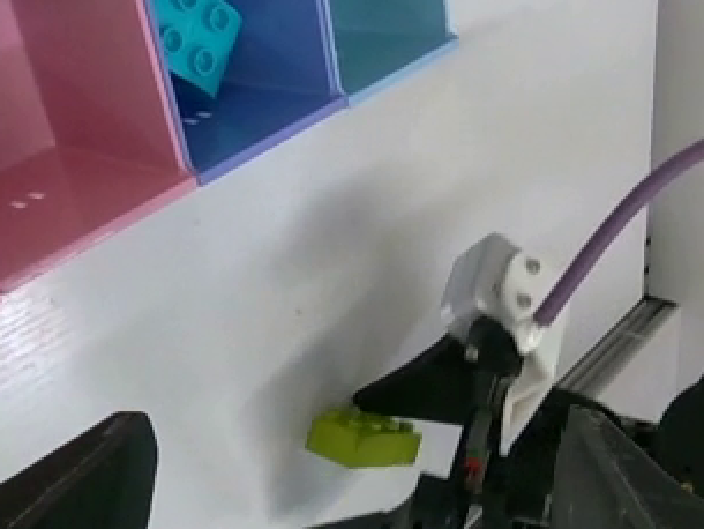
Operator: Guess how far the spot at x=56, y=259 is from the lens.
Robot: 25.8 centimeters.
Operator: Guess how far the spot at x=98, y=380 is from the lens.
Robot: 37.0 centimeters.
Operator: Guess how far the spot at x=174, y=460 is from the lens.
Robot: 41.2 centimeters.
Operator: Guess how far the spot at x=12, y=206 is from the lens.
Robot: 28.8 centimeters.
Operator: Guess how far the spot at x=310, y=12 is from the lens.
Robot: 32.8 centimeters.
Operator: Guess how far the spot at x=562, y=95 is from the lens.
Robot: 62.4 centimeters.
